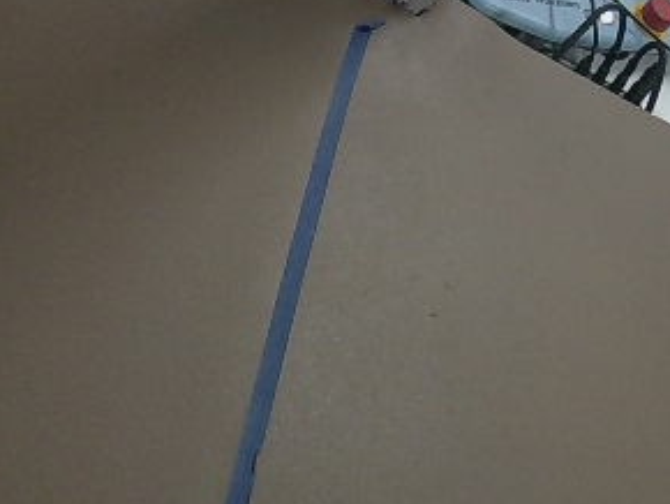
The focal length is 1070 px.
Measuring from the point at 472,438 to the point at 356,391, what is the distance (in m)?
0.06

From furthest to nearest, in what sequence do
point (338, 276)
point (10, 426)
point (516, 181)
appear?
1. point (516, 181)
2. point (338, 276)
3. point (10, 426)

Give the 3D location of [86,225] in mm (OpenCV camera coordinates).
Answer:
(-104, -11, 479)

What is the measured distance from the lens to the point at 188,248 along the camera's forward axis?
49.5 centimetres

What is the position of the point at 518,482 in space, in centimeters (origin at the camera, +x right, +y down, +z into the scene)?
(8.8, 11.1, 50.8)

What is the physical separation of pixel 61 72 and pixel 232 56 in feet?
0.28

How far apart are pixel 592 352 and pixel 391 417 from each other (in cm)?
13.4

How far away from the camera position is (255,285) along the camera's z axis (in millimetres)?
500

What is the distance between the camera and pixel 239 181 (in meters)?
0.52

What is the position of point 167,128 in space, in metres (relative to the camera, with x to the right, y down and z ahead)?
(-0.077, -0.058, 0.520)

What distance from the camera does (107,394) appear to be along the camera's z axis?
449 mm

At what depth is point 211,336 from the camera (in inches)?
18.84

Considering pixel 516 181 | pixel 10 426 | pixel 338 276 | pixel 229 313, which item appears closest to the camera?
pixel 10 426

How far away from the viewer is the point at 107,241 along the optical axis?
48.0 cm

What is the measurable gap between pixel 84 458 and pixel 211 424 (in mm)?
53

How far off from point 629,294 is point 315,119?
0.20 metres

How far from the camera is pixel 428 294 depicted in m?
0.54

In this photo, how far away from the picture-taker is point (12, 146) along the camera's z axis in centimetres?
48.3

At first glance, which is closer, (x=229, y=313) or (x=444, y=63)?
(x=229, y=313)

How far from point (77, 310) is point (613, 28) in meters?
0.53

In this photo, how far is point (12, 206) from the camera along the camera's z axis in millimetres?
470

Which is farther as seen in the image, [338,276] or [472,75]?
[472,75]

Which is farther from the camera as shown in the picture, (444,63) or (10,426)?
(444,63)
